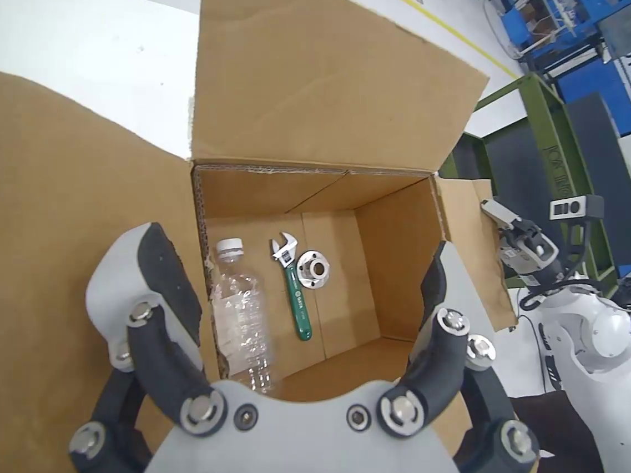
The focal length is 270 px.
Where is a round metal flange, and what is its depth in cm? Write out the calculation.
Location: (313, 268)
Edges: (304, 252), (321, 286)
Apparent size = sqrt((321 - 304)^2 + (286 - 252)^2) = 38 px
Physical size: about 5.8 cm
Distance = focal length * physical size / apparent size = 270 * 5.8 / 38 = 41.2 cm
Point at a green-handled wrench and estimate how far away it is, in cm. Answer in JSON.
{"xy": [295, 291], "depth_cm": 37.1}
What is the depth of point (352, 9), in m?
0.173
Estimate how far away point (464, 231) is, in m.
0.364
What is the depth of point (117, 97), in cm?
31.3
